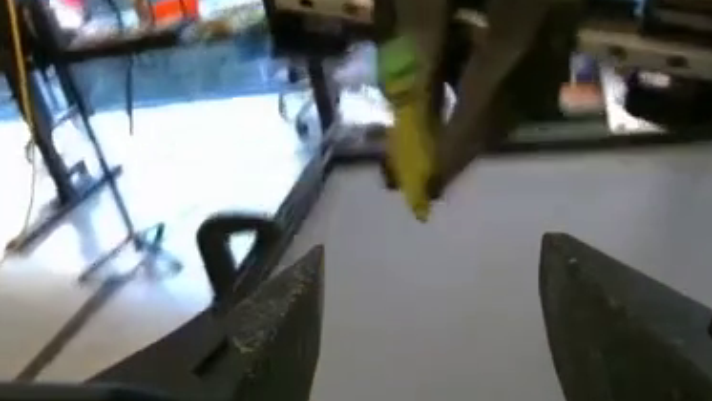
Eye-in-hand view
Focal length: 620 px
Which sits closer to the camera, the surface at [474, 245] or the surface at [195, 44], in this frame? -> The surface at [474, 245].
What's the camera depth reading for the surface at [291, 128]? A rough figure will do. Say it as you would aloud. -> Three hundred sixteen centimetres.
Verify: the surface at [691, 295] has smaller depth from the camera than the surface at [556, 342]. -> No.
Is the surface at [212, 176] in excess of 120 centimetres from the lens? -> Yes.
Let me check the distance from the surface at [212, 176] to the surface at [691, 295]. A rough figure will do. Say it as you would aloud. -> Two hundred sixty centimetres.
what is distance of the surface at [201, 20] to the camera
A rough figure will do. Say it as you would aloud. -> Two hundred three centimetres.
